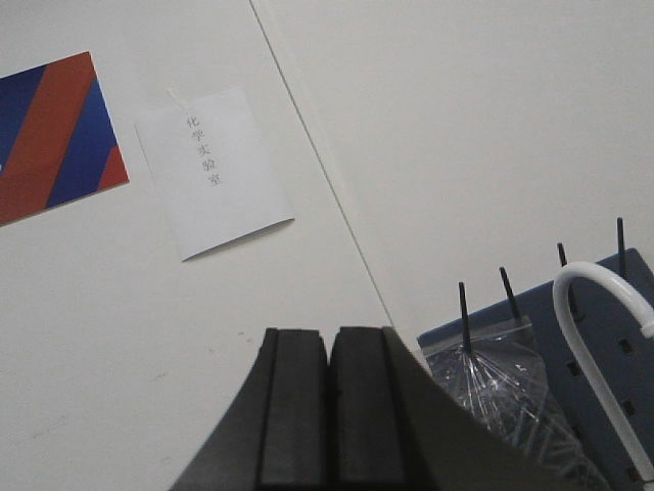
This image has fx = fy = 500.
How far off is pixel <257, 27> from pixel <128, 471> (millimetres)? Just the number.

846

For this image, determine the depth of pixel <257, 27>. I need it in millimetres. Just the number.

1042

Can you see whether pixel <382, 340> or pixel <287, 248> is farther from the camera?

pixel <287, 248>

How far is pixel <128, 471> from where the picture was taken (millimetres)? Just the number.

780

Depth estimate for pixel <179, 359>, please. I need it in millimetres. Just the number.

832

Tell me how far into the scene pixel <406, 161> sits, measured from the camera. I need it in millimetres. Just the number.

947

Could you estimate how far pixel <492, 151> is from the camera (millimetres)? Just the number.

954

